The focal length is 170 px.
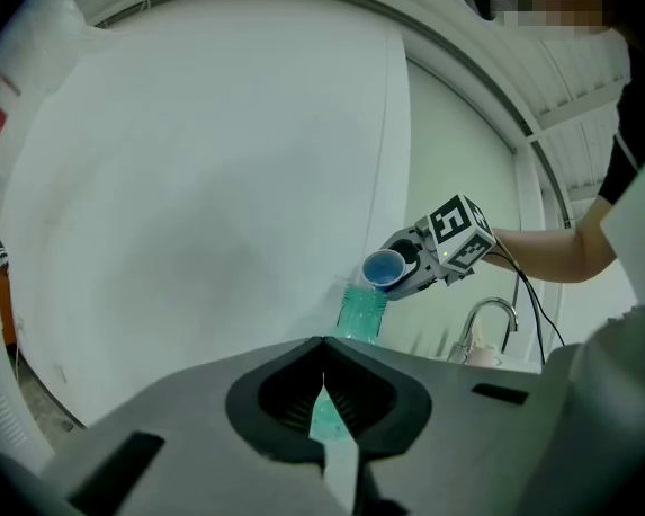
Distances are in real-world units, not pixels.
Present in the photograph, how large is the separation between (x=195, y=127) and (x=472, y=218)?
22.11 inches

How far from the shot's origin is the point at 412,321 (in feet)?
1.890

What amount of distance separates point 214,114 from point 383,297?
0.541 m

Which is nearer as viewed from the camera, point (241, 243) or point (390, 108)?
point (241, 243)

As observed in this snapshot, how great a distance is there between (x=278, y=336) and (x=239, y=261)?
0.171 m

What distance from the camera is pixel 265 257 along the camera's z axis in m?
0.325

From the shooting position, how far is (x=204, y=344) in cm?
29.7

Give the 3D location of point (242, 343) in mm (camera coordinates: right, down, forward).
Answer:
(-166, 178, 315)

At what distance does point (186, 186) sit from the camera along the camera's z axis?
0.289 metres

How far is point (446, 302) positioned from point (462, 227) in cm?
61.6

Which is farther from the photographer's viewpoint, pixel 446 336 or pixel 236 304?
pixel 446 336

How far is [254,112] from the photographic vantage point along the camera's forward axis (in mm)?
317

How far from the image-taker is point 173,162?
280mm

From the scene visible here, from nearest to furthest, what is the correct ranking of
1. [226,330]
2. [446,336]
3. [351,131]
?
[226,330]
[351,131]
[446,336]

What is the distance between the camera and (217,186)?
30.4cm

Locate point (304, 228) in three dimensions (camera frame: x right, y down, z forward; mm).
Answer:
(-37, -61, 340)

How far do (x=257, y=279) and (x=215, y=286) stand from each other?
8.7cm

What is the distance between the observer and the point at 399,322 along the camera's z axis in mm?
563

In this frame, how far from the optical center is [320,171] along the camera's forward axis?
0.346 metres

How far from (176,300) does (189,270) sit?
7.2 cm

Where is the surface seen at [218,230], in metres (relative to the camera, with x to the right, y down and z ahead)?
(-0.206, -0.054, 0.306)

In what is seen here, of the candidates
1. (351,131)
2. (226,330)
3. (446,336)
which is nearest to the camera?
(226,330)
